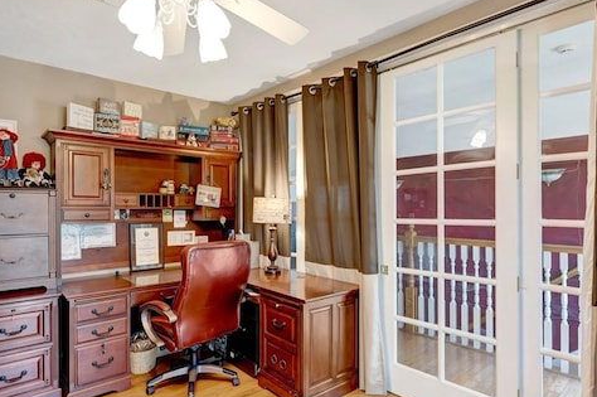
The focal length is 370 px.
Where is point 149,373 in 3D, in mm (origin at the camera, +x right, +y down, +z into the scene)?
(-1236, 1448, 2976)

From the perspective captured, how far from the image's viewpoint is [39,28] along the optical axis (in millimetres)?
2446

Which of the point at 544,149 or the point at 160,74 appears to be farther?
the point at 160,74

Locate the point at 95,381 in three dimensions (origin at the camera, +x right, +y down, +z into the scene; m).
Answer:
(-1.44, 1.29, 2.54)

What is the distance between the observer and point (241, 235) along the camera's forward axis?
3731mm

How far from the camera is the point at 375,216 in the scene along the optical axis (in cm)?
263

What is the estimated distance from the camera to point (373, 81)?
2660 millimetres

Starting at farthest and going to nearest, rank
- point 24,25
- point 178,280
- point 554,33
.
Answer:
point 178,280 → point 24,25 → point 554,33

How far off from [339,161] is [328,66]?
82 cm

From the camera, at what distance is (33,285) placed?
2.52 metres

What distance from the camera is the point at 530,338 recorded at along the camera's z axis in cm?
198

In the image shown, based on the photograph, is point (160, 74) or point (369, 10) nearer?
point (369, 10)

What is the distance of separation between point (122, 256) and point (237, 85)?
1892 millimetres

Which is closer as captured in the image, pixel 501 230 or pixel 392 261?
pixel 501 230

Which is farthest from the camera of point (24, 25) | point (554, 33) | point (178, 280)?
point (178, 280)

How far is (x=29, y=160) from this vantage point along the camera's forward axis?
2732mm

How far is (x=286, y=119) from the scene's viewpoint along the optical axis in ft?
11.0

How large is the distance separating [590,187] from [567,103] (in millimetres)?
473

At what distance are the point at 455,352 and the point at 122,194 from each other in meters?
2.85

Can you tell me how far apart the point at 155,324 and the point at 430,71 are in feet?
8.42

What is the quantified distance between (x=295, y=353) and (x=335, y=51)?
86.4 inches

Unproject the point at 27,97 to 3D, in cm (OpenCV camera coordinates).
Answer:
(-214, -79, 292)

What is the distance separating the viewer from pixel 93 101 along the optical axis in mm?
3205
